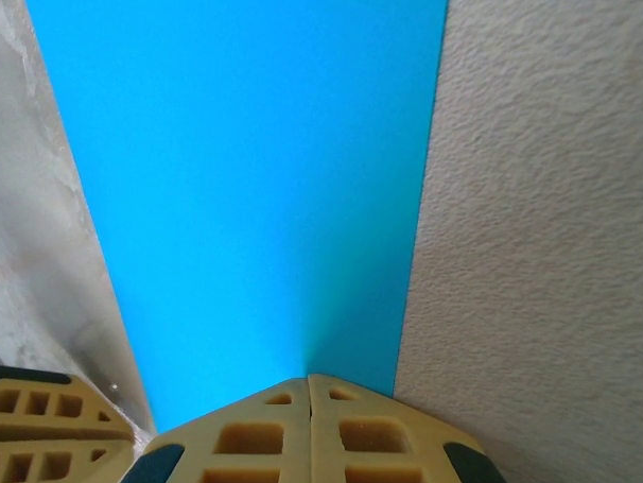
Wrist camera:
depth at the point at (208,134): 78mm
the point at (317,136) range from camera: 63mm
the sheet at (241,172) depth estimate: 77mm
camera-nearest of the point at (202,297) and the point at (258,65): the point at (258,65)
